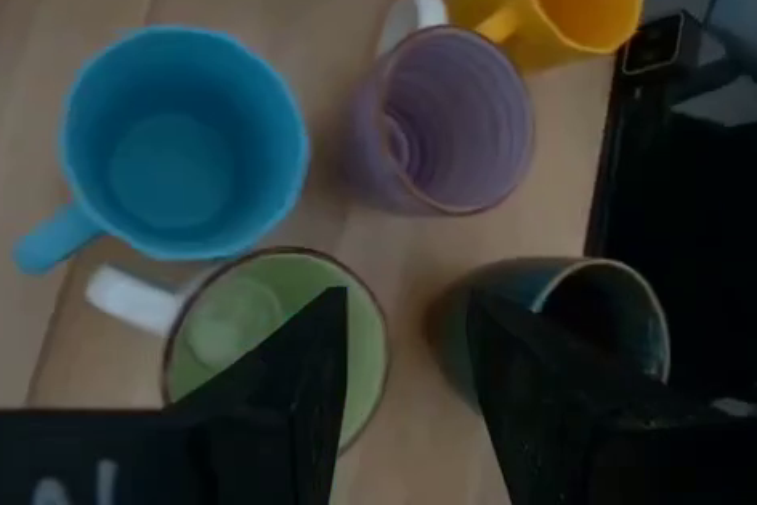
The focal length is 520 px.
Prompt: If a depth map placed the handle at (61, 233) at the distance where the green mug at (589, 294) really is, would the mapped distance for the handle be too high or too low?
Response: too high

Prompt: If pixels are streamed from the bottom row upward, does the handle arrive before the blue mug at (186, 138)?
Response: yes

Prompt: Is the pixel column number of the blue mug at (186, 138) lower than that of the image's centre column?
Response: yes

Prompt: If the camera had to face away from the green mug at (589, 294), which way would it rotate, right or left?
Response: left

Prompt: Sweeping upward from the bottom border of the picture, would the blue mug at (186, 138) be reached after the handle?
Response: yes

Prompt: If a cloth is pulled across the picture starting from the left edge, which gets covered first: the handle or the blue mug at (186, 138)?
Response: the handle

